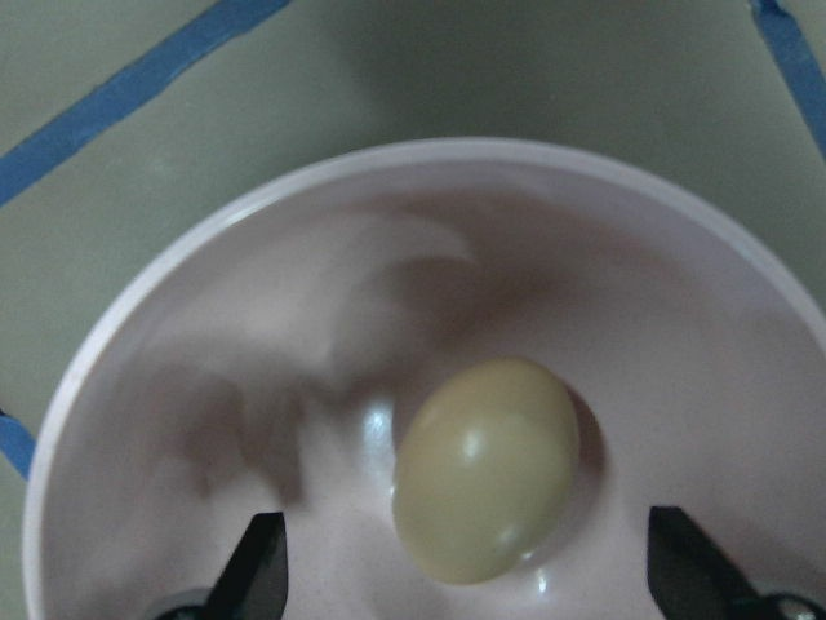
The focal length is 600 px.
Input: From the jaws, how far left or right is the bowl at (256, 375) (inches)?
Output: left: 2 in
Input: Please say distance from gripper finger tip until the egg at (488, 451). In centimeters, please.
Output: 4 cm
